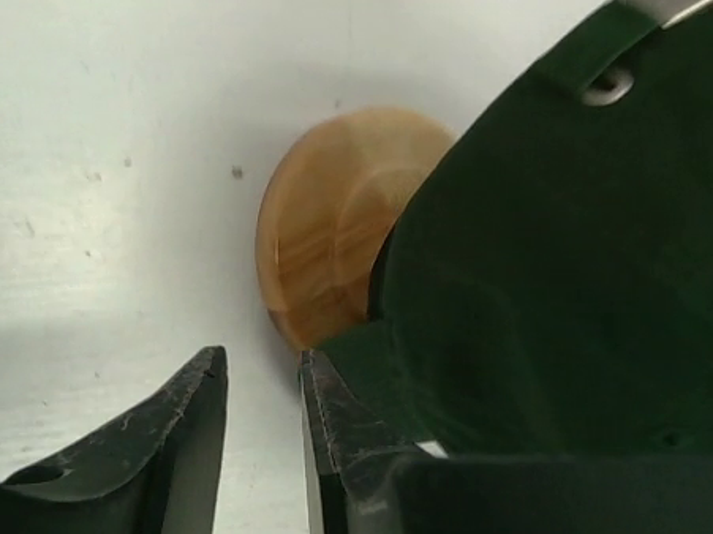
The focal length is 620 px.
> Quick one: depth of the round pale wooden stand located at (329,240), in m? Digits only.
0.316
> Quick one: depth of point (690,245), in m? Digits only.
0.169
> Quick one: depth of point (489,84), in m? Digits only.
0.418
> Quick one: depth of point (127,228), in m? Digits only.
0.277
> Quick one: depth of point (215,304), in m? Digits only.
0.303
> Quick one: depth of point (592,138), in m? Digits only.
0.171
